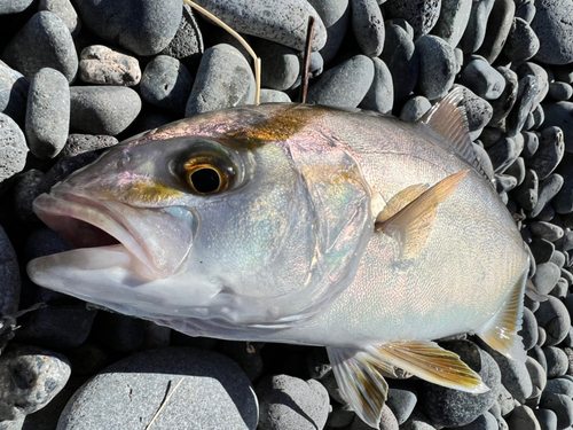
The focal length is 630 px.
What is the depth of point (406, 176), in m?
0.264
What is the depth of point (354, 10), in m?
0.394
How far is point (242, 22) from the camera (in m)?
0.347
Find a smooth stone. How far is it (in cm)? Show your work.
Pixel: (47, 114)
Endpoints: (45, 157), (50, 69)
Apparent size = sqrt((50 - 45)^2 + (157 - 69)^2) = 88 px
Physical size: about 4.1 cm
Distance = focal length * physical size / apparent size = 630 * 4.1 / 88 = 29.4 cm
